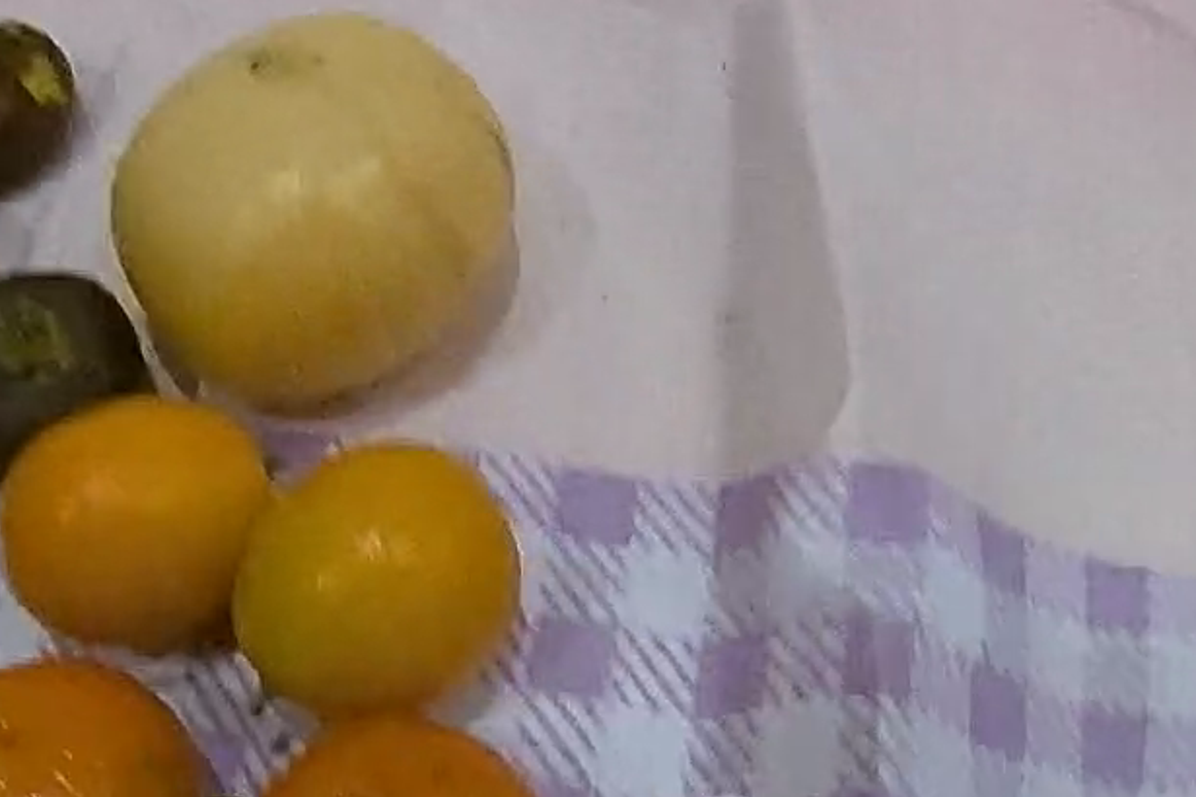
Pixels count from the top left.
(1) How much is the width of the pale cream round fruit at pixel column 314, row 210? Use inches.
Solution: roughly 2.4 inches
